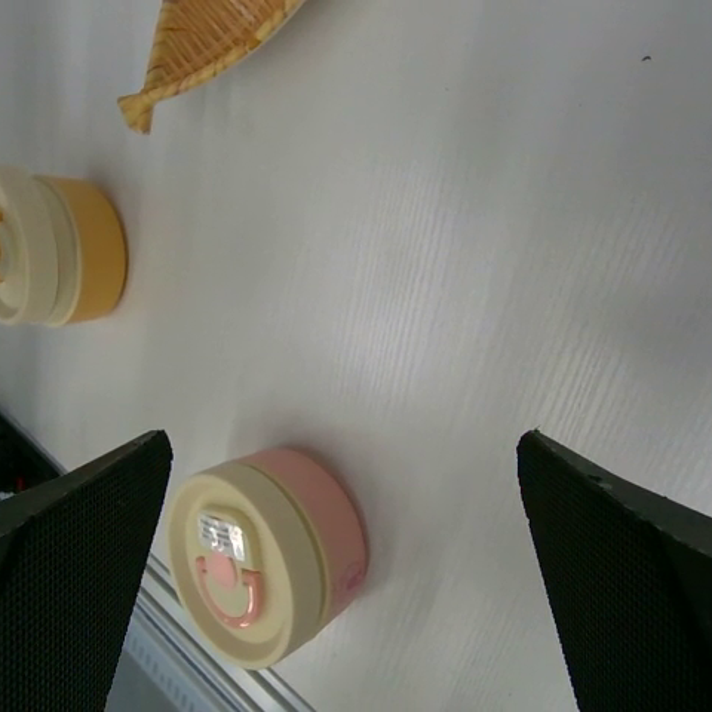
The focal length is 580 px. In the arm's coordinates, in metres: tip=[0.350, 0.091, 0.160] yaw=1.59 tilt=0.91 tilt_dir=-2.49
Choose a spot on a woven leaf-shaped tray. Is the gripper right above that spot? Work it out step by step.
Woven leaf-shaped tray: at (203, 36)
Spot straight below the gripper: (538, 361)
Offset right in the image ~ -0.195 m
Offset up in the image ~ 0.171 m
Image right, in the arm's axes = (cos(yaw), sin(yaw)) = (cos(1.59), sin(1.59)) = (-0.019, 1.000)
Image up, in the arm's axes = (-sin(yaw), cos(yaw)) = (-1.000, -0.019)
Move = offset right * image right + offset up * image up = -0.195 * (-0.019, 1.000) + 0.171 * (-1.000, -0.019) = (-0.167, -0.198) m
Goal = tip + move = (0.350, 0.091) + (-0.167, -0.198) = (0.183, -0.107) m
Distance to move = sqrt((-0.167)**2 + (-0.198)**2) = 0.259 m
Lined up (within 0.02 m)? 0.259 >= 0.02, so no
